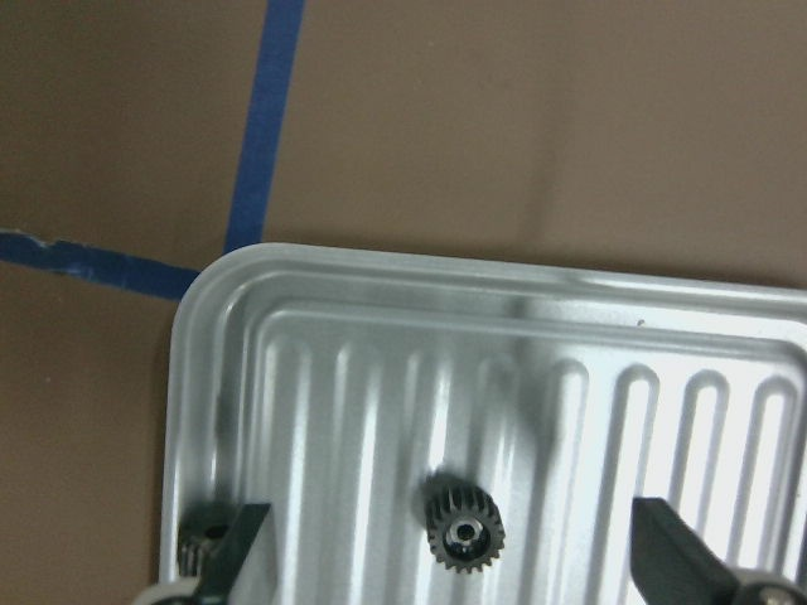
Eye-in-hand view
Q: offset fingertips→the small dark toothed bearing gear, gripper frame, all three axes
[inches] Answer in JSON. Positive means right and down and forward.
A: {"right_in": 0.2, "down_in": 0.2, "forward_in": 0.2}
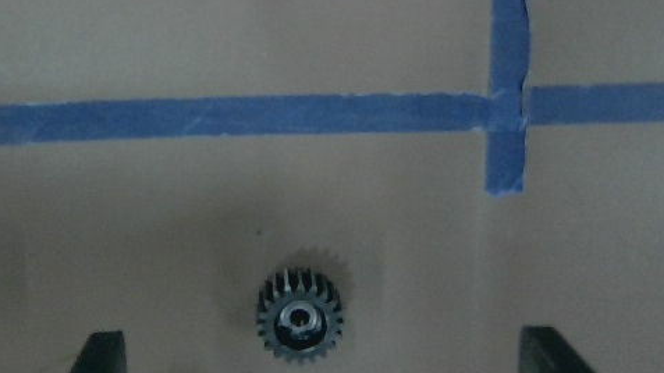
Q: offset fingertips→the small dark toothed bearing gear, gripper frame, all three axes
[inches] Answer in JSON. Use signs: + is right and down and forward.
A: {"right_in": -0.2, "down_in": -0.1, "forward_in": 0.3}
